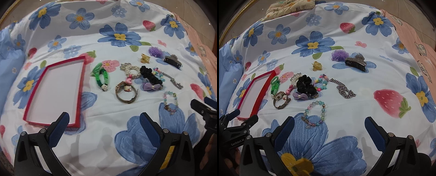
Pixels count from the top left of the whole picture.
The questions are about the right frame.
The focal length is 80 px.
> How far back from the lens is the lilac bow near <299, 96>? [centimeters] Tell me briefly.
It's about 22.2 centimeters away.
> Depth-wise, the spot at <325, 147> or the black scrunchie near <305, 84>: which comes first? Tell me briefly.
The spot at <325, 147> is in front.
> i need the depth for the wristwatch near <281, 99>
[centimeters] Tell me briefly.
25.0 centimeters, roughly.
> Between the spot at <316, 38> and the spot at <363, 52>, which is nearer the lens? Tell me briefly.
The spot at <363, 52>.
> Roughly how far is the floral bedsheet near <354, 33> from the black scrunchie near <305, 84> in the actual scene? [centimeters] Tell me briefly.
Roughly 51.4 centimeters in a straight line.
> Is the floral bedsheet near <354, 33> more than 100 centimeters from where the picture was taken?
No
